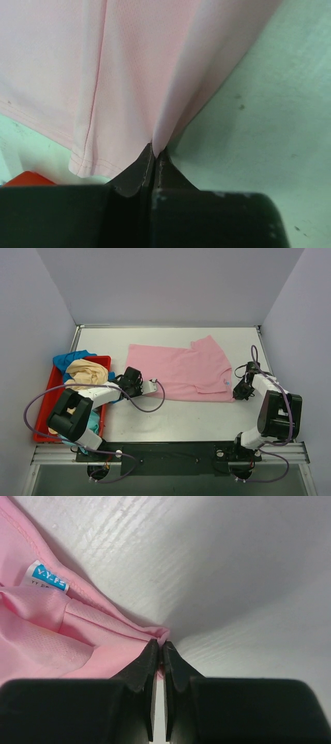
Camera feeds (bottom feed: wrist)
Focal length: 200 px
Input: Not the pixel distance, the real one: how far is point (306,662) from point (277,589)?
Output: 68 millimeters
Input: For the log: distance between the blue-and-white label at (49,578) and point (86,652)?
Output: 54 millimeters
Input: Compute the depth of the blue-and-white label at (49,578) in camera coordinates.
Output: 126 millimeters
